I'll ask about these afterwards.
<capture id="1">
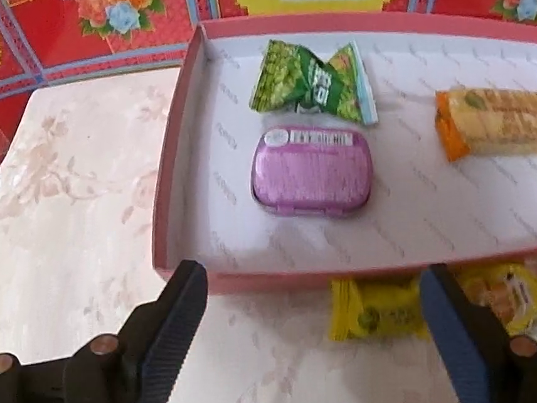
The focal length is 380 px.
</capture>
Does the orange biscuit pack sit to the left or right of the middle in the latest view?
right

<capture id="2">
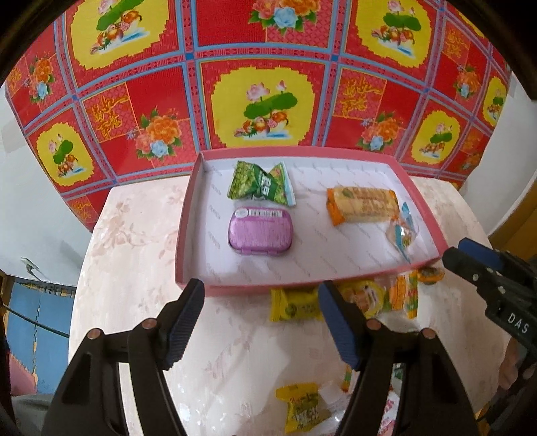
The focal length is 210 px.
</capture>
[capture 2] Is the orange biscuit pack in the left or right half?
right

